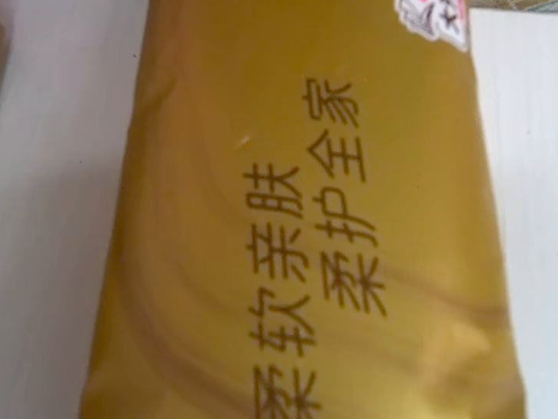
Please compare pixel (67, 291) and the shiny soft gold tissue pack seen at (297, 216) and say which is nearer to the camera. The shiny soft gold tissue pack seen at (297, 216)
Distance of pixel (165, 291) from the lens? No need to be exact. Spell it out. Nine centimetres
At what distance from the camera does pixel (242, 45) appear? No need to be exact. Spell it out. Ten centimetres
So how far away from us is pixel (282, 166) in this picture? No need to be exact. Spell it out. Nine centimetres
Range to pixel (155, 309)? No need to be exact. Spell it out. Nine centimetres
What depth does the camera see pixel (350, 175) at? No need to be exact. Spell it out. Nine centimetres
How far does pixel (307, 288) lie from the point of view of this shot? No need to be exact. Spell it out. Eight centimetres
